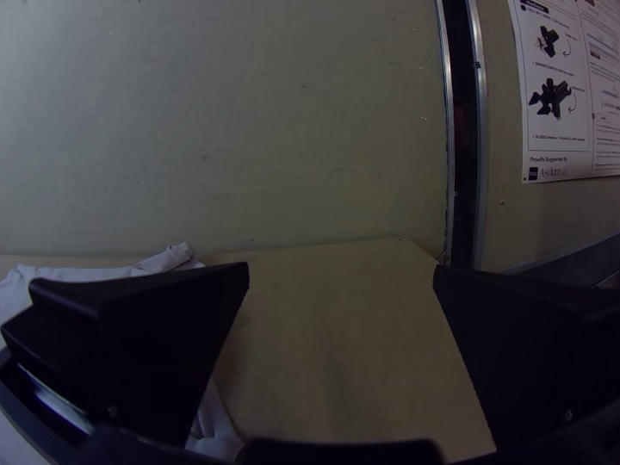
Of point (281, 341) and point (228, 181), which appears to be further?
point (228, 181)

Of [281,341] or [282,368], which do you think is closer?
[282,368]

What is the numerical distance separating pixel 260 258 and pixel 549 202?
2.448 feet

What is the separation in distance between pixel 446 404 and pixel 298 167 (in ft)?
1.514

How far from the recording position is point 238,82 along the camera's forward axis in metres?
0.493

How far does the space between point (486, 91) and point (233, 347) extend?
26.01 inches

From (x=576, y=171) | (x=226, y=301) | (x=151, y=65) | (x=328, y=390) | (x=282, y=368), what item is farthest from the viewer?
(x=576, y=171)

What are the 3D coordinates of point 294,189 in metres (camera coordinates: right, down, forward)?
(-0.031, -0.081, 0.559)

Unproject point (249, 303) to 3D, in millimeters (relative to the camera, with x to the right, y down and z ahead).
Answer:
(-81, 95, 383)

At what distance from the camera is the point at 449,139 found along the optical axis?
0.548 metres

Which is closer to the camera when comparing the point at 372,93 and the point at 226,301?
the point at 226,301

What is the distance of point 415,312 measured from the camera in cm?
33.0

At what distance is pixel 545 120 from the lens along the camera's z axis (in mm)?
528

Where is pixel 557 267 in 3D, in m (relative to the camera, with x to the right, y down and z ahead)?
(0.750, 0.137, 0.672)

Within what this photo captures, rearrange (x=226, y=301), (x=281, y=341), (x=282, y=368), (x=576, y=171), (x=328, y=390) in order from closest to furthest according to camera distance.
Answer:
1. (x=226, y=301)
2. (x=328, y=390)
3. (x=282, y=368)
4. (x=281, y=341)
5. (x=576, y=171)

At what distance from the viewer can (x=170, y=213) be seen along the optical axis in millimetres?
555

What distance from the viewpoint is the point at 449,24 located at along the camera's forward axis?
1.533 ft

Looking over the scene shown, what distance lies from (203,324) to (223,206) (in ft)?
1.653

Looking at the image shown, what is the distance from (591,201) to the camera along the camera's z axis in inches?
24.47

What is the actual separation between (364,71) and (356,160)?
0.179 m

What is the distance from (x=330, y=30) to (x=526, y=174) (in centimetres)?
57.0

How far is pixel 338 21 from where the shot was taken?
46.7cm

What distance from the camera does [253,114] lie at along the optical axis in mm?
514
